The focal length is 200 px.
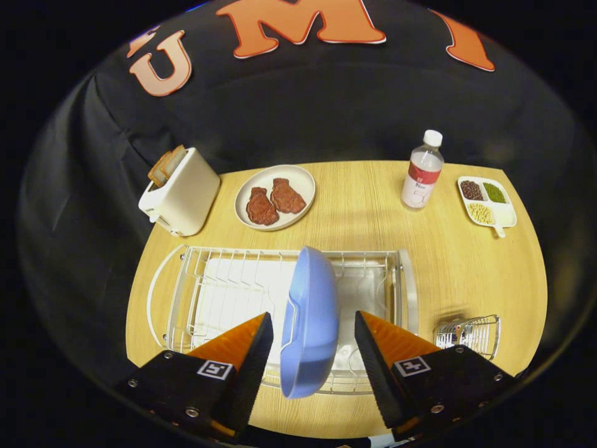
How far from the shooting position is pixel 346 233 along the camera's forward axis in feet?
1.266

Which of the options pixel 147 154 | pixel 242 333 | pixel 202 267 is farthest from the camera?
pixel 147 154

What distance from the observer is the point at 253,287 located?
13.73 inches

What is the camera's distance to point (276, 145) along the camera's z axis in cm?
57.2

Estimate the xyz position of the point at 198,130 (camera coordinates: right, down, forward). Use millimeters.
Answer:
(-335, -358, 552)

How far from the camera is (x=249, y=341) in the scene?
9.9 cm

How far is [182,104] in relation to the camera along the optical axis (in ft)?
1.468

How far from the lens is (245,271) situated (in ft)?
1.217

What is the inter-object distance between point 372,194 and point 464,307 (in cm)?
33.3

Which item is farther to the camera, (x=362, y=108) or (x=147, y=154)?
(x=147, y=154)

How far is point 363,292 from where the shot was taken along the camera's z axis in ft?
0.994

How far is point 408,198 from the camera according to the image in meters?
0.357

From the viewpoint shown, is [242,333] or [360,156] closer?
[242,333]

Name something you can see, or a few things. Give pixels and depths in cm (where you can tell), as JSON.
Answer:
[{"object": "wooden worktop", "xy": [454, 267], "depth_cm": 28.7}, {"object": "blue plate", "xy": [309, 323]}, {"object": "white divided dish", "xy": [487, 201]}, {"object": "small wire basket", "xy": [468, 336]}, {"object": "white toaster", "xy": [180, 193], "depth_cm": 39.5}, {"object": "pale round plate", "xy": [274, 197], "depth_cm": 46.0}]

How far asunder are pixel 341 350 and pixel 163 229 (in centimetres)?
58.1

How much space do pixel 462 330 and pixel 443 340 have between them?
64 mm

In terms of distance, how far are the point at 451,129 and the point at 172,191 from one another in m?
0.686

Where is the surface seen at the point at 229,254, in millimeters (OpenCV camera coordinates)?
(-142, 71, 400)
